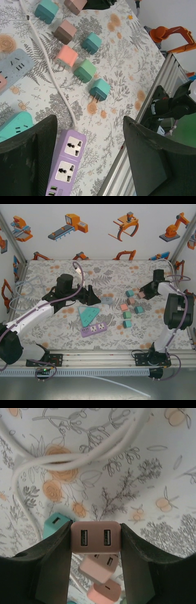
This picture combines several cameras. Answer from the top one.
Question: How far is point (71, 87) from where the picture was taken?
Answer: 38.4 cm

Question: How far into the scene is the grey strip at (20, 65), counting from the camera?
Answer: 29.5 cm

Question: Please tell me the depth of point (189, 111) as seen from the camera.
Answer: 44.6 cm

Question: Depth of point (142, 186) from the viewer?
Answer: 9.3 cm

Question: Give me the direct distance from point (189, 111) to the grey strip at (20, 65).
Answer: 43.3 cm

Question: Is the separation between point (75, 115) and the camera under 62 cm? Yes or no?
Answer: yes

